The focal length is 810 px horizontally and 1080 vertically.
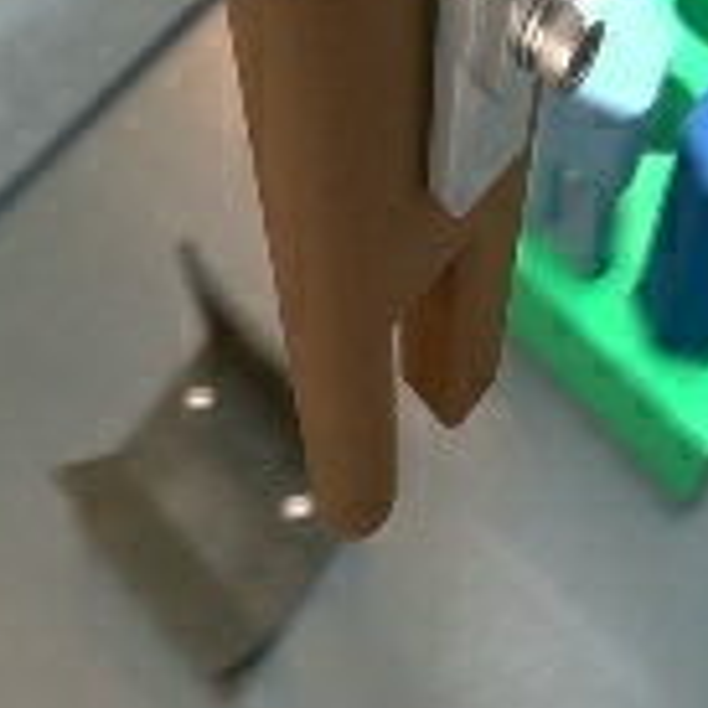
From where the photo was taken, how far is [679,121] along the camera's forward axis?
1.591ft

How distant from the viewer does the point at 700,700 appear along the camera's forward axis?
0.388 meters

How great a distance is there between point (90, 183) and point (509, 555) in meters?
0.323

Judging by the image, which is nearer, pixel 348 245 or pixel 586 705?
pixel 348 245

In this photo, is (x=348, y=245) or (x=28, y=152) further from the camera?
(x=28, y=152)

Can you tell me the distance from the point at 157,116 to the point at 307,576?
0.272 meters

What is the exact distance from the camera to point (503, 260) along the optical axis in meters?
0.186

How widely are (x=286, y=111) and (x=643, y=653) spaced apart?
0.350 metres

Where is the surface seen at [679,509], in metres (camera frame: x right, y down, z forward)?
(0.170, 0.060, 0.422)

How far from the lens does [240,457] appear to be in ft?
1.460

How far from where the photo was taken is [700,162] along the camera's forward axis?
1.047ft

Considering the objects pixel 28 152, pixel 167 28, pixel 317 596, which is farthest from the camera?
pixel 167 28

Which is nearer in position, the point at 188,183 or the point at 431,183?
the point at 431,183

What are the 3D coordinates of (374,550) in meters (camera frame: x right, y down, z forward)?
(0.011, 0.076, 0.428)

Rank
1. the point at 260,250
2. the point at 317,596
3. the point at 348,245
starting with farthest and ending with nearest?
the point at 260,250, the point at 317,596, the point at 348,245

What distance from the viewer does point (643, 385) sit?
15.63 inches

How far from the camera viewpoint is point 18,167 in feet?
1.758

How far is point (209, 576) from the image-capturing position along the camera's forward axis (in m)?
0.418

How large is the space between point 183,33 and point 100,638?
326 millimetres

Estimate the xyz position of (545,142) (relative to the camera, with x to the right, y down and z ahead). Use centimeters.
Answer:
(8.9, -7.4, 37.0)

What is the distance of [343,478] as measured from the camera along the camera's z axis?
18.9 centimetres

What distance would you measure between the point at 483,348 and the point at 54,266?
1.238 ft

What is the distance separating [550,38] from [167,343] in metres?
0.401
